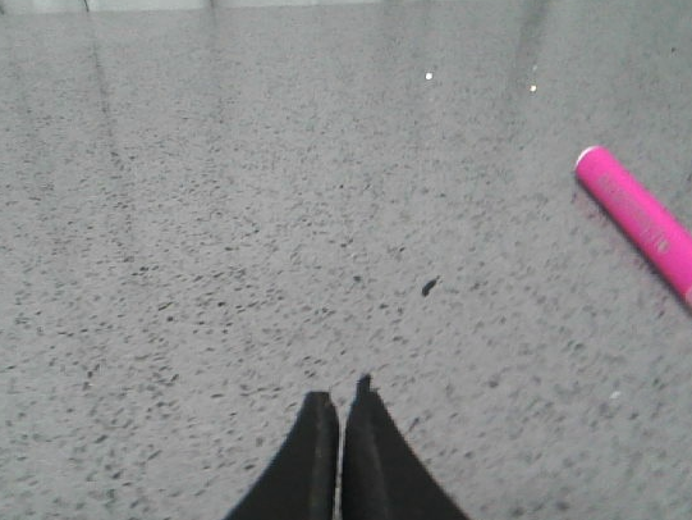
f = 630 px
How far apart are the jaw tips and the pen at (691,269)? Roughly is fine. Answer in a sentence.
The Euclidean distance from the gripper fingertips to the pen at (691,269) is 15 centimeters.
